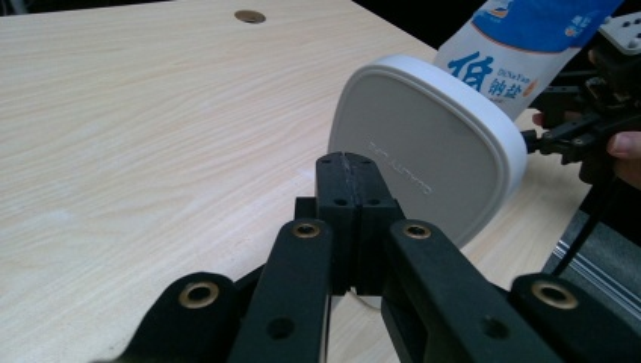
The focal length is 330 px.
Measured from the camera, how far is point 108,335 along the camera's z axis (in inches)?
7.64

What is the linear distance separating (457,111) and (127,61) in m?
0.40

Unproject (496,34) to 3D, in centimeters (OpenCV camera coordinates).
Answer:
(14.0, -11.6, 25.6)

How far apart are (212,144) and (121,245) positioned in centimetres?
12.3

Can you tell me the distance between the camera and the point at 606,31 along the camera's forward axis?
269 millimetres

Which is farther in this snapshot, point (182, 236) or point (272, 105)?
point (272, 105)

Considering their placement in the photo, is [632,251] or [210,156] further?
[632,251]

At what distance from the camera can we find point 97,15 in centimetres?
42.9

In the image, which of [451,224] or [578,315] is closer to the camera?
[578,315]

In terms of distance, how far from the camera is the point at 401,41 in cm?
57.2

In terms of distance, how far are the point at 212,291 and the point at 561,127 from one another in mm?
334

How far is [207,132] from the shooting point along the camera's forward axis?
32.5cm

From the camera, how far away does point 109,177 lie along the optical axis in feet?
0.87

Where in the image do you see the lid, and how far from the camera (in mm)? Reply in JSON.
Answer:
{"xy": [424, 152], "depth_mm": 123}

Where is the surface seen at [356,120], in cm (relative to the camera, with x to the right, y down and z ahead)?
(1.5, -2.5, 13.4)

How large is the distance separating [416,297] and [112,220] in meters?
0.25

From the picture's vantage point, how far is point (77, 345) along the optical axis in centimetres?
18.7

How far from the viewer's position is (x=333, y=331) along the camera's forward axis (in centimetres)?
22.1
